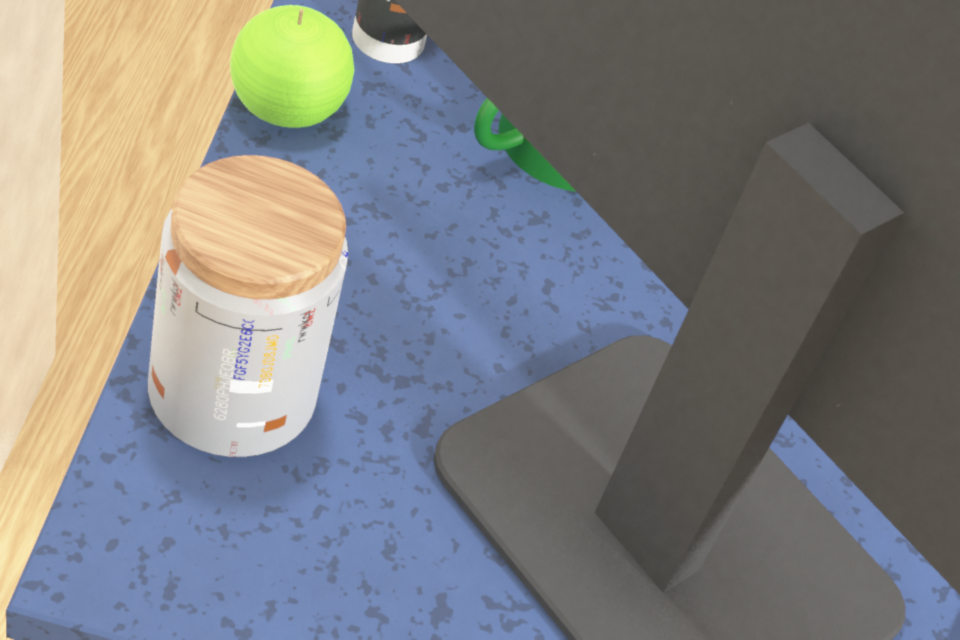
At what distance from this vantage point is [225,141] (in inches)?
39.88

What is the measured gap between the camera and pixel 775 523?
0.904m

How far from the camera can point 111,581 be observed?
0.815 m

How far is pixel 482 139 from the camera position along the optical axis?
3.316ft

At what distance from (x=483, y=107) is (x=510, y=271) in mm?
96

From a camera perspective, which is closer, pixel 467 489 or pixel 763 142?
pixel 763 142

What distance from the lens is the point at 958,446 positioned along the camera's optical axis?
0.699 m

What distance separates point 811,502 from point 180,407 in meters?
0.336

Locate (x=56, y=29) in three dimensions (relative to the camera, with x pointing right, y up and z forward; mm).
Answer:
(-363, 249, 1475)

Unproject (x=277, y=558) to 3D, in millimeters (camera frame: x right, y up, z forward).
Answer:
(-99, -117, 841)

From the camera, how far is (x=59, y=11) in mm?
1468

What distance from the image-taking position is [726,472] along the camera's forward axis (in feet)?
2.571

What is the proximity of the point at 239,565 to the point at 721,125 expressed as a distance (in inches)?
12.37

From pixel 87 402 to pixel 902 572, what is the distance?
43.77 inches

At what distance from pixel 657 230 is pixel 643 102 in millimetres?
63

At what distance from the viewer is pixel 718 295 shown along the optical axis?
2.431ft

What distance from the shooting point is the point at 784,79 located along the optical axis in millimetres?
699

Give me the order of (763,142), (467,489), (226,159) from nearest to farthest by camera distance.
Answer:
(763,142), (226,159), (467,489)

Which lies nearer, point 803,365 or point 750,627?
point 803,365

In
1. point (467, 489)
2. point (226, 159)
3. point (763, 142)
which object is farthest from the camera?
point (467, 489)

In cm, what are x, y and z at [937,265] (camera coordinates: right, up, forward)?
(17.8, 2.1, 67.1)

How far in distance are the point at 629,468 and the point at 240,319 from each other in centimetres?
20.6

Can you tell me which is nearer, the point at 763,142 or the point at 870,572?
the point at 763,142
